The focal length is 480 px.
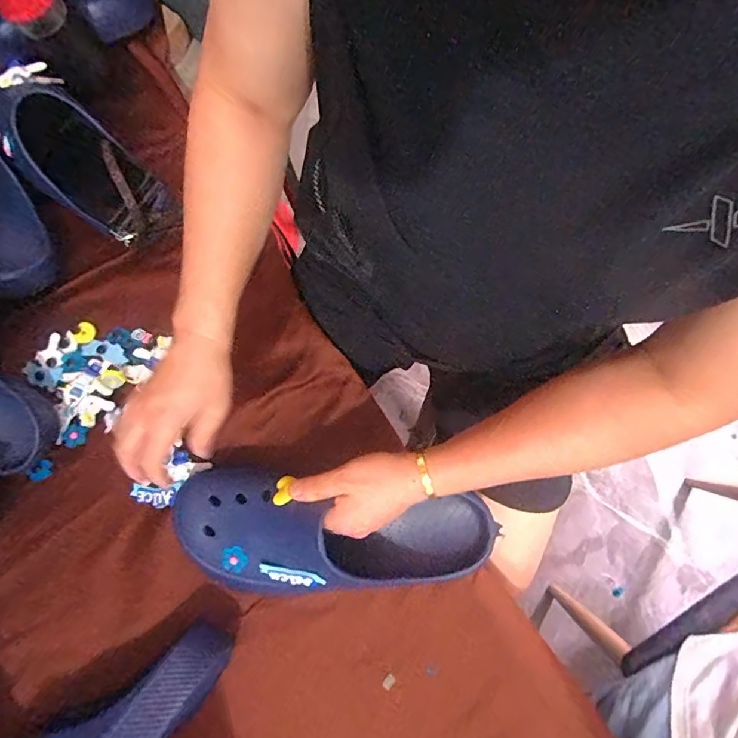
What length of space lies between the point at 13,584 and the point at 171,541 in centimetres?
16.5

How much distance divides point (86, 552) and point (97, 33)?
2.044 feet

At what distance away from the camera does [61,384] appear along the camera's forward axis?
1.744ft

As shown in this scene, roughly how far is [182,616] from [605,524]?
0.963 meters

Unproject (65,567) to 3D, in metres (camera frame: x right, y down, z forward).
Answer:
(-0.325, 0.213, 0.524)

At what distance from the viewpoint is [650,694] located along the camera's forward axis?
2.027ft

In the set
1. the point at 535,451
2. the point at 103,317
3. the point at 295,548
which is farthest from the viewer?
the point at 103,317

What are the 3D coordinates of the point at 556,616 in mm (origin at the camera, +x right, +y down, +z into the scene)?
(419, 551, 1064)

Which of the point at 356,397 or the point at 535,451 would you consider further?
the point at 356,397

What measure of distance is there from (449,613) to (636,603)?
2.635 ft

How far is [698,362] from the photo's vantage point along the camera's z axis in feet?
0.997

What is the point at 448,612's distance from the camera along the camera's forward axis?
19.89 inches

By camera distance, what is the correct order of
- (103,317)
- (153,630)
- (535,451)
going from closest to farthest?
(535,451) < (153,630) < (103,317)

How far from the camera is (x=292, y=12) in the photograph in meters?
0.281

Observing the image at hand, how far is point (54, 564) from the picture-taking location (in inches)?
20.65

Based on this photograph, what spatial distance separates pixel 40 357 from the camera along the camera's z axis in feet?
1.791

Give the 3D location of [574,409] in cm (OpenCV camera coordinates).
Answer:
(15.8, 3.1, 36.2)

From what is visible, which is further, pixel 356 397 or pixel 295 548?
pixel 356 397

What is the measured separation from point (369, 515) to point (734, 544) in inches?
44.00

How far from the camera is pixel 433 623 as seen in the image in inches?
19.80

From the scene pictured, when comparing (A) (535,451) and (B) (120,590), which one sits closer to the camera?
(A) (535,451)

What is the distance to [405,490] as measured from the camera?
402 mm

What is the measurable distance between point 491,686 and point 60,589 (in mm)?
463
